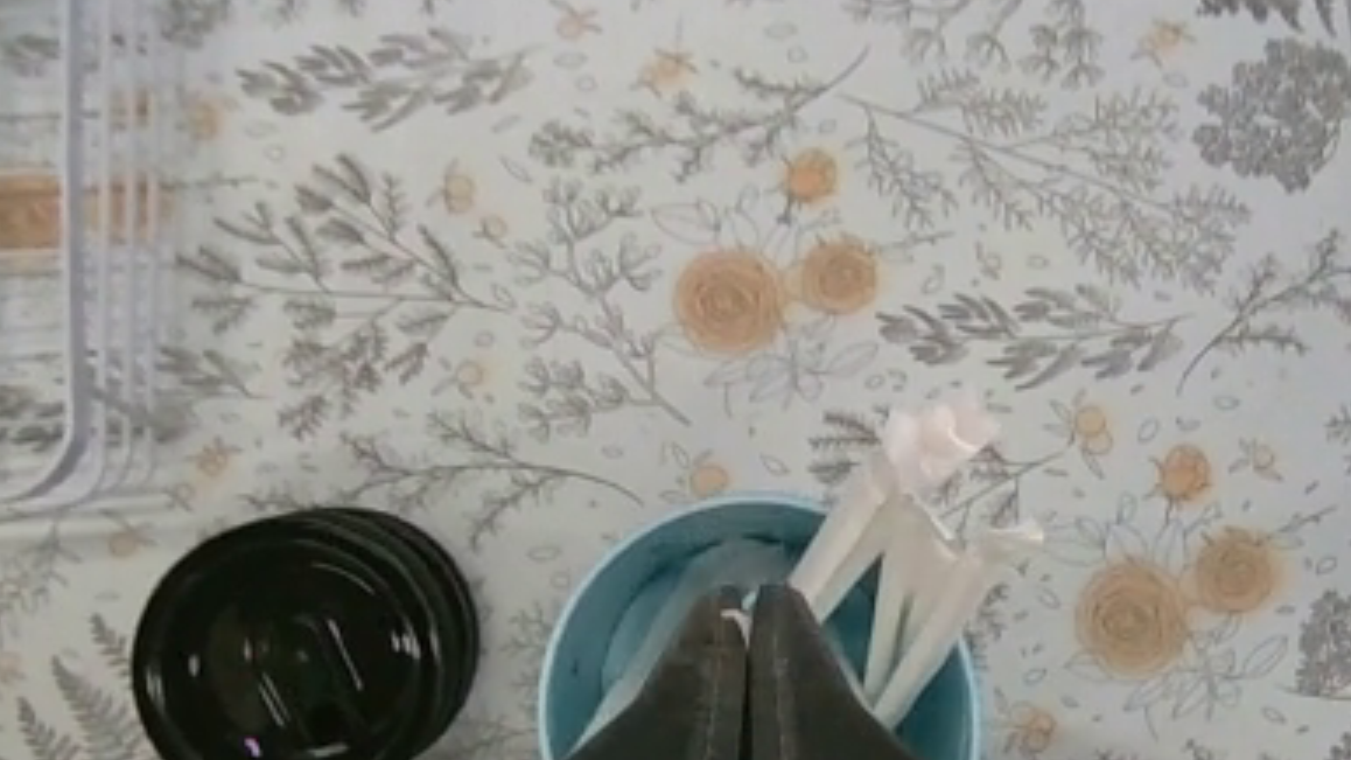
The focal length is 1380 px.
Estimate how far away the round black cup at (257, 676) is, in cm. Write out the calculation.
Physical span: about 10.3 cm
Opposite edges: (138, 706), (478, 622)
Apparent span = sqrt((478 - 138)^2 + (706 - 622)^2) = 350 px
Depth = focal length * physical span / apparent span = 1380 * 10.3 / 350 = 40.6 cm
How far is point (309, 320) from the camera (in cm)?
49.6
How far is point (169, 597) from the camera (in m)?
0.402
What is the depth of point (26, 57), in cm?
50.9
